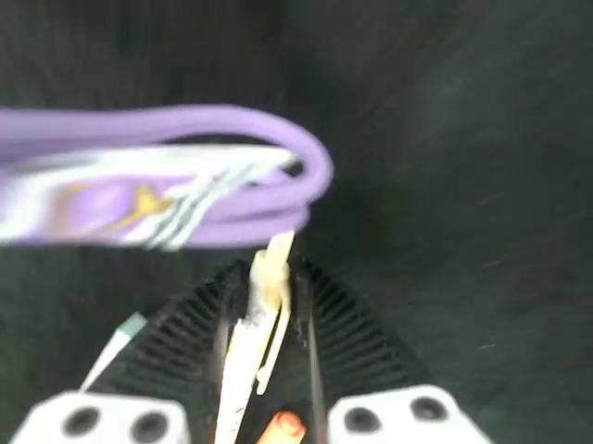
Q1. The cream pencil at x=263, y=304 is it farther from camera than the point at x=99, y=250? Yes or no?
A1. no

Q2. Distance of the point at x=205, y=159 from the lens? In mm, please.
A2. Roughly 152 millimetres from the viewpoint.

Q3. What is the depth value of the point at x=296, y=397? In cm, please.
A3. Looks like 16.9 centimetres.

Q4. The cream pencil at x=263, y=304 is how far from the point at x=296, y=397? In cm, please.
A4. The distance is about 5.7 centimetres.

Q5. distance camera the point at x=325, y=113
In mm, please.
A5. It's about 150 millimetres away.

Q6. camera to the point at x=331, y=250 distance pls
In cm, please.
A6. The depth is 15.8 centimetres.

